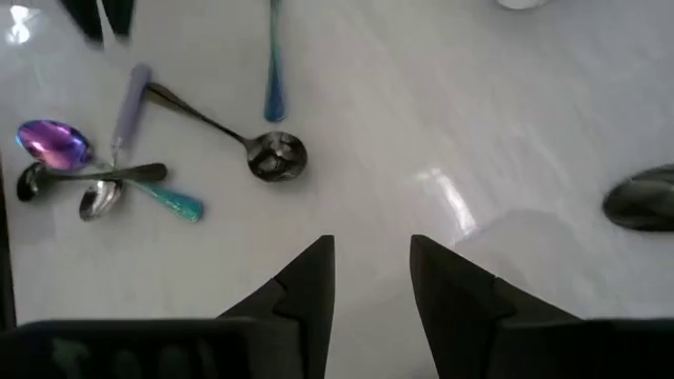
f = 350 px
Would you mind estimating how wide the purple spoon bowl is, in m? No need to be exact.
Answer:
The purple spoon bowl is approximately 0.04 meters in width.
Let me check the distance from the purple spoon bowl at (47,137) to the silver spoon at (277,151). Give it in m. No need to be exact.
Answer:
In the real scene, the purple spoon bowl at (47,137) and the silver spoon at (277,151) are separated by 0.23 meters, point to point.
